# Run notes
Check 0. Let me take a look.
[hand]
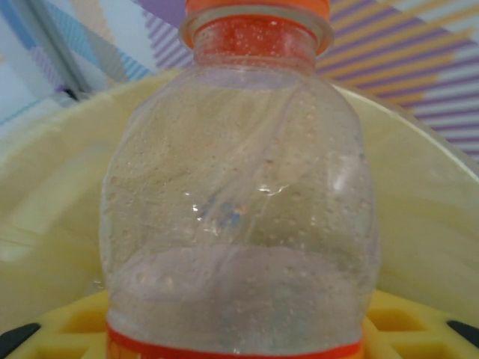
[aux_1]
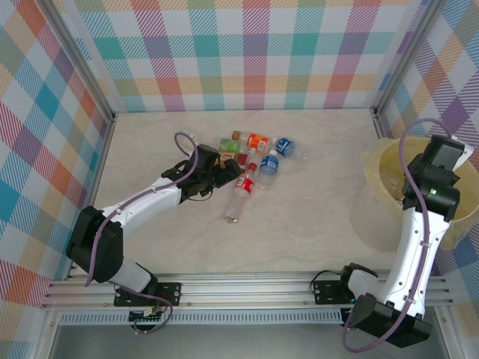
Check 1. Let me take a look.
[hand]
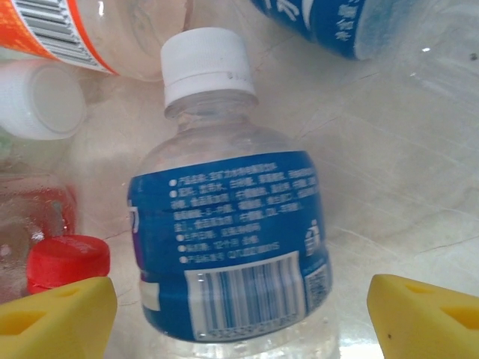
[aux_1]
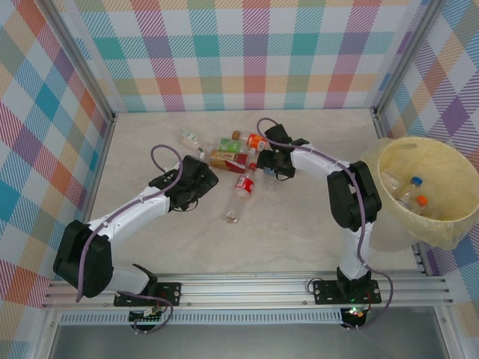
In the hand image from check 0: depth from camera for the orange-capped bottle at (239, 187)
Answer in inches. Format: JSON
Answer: {"value_in": 2.8}
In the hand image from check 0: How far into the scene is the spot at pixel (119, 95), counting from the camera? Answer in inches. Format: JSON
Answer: {"value_in": 6.5}
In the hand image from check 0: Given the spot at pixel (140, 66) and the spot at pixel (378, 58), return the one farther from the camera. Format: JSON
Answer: {"value": "spot at pixel (140, 66)"}
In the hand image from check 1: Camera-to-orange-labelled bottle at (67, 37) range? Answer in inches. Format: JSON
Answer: {"value_in": 3.7}
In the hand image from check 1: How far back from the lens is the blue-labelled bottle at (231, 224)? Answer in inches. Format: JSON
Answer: {"value_in": 3.0}
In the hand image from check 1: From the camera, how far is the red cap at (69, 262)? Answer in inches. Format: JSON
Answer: {"value_in": 4.3}
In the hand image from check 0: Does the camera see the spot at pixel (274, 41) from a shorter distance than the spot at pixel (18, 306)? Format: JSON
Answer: {"value": true}
